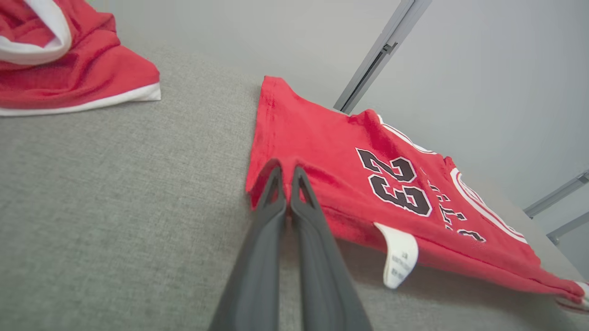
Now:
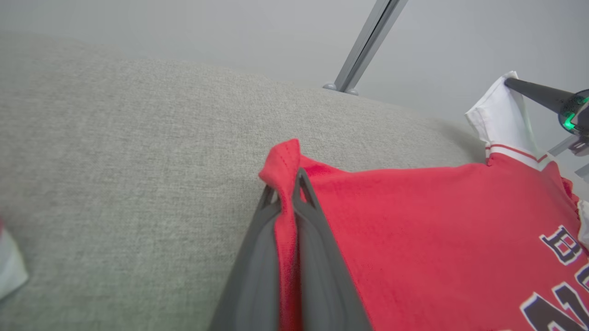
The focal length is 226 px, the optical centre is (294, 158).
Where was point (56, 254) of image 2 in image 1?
[170, 98]
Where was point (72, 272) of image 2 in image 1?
[176, 104]
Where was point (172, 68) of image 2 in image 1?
[220, 60]
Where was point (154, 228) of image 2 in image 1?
[207, 105]
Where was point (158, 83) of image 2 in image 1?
[212, 64]
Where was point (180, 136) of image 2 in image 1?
[221, 84]
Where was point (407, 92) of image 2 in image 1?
[390, 124]
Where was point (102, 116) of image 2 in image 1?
[187, 68]
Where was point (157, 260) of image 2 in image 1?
[207, 112]
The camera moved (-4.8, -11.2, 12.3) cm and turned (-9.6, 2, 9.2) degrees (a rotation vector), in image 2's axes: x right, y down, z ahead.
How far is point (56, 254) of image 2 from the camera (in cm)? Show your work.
In image 1: (170, 98)
Lens distortion: too large to triangulate
Depth ≈ 8.2 cm
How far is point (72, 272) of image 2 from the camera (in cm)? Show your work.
In image 1: (176, 104)
Lens distortion: too large to triangulate
Depth ≈ 8.1 cm
